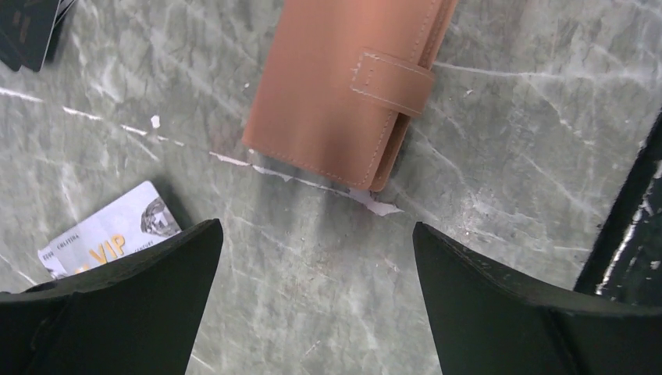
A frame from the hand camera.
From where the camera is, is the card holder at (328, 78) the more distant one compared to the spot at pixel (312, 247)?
No
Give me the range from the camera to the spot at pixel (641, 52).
15.9cm
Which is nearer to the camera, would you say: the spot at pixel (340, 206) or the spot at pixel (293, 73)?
The spot at pixel (293, 73)
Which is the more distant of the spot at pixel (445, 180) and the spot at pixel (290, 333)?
The spot at pixel (290, 333)
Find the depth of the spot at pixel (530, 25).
16.3cm
